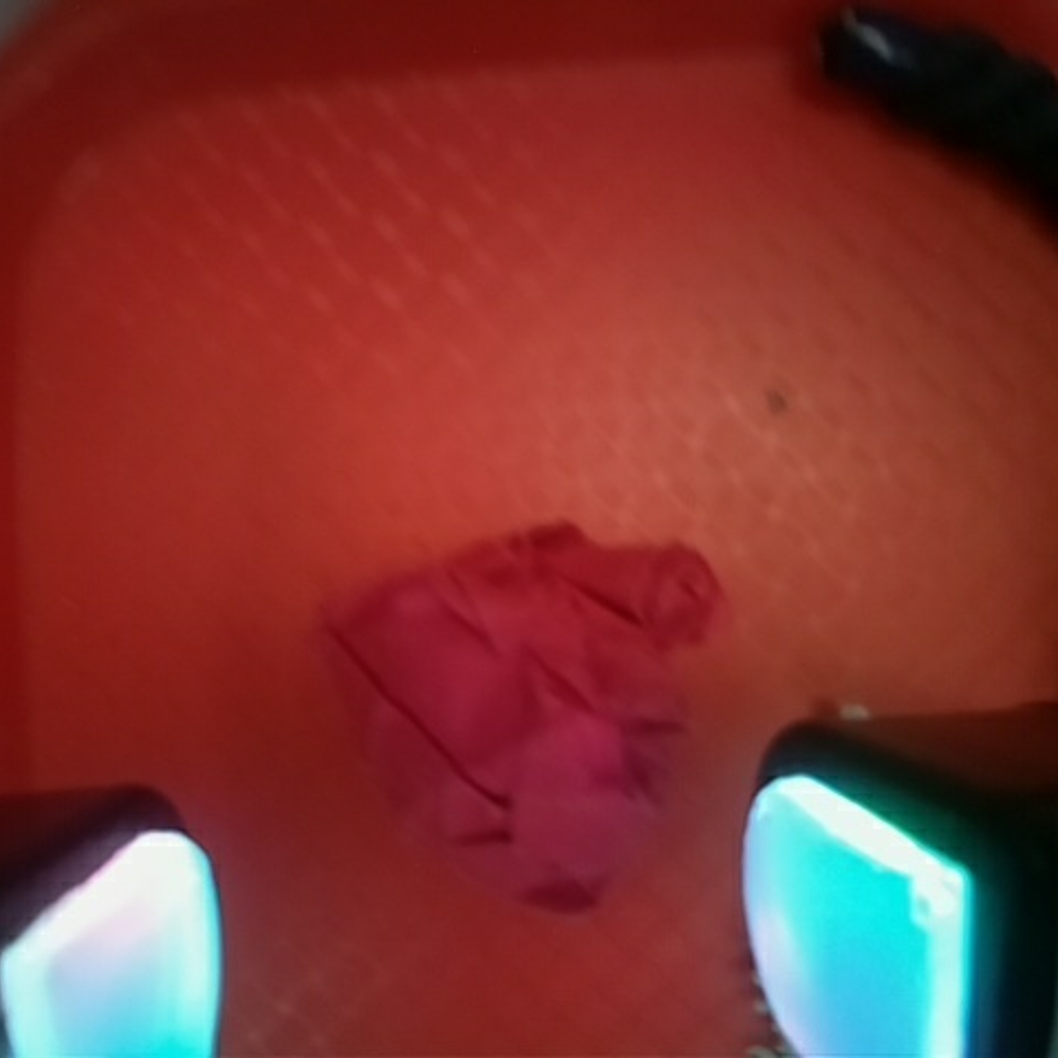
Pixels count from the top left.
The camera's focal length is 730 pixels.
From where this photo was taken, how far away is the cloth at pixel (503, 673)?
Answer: approx. 12.2 centimeters
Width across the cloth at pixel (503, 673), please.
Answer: approx. 6.2 centimeters
